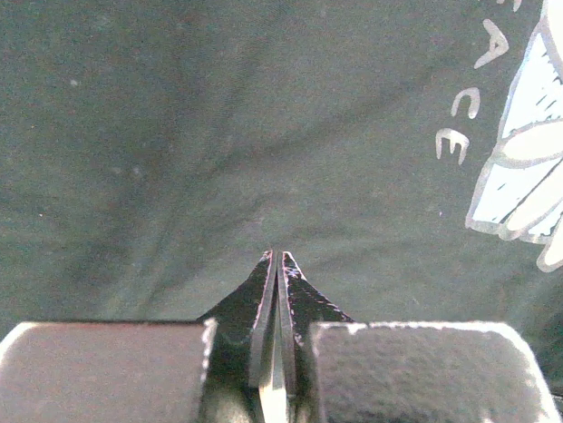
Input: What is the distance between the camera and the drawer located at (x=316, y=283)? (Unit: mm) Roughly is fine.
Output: This photo doesn't show any drawer.
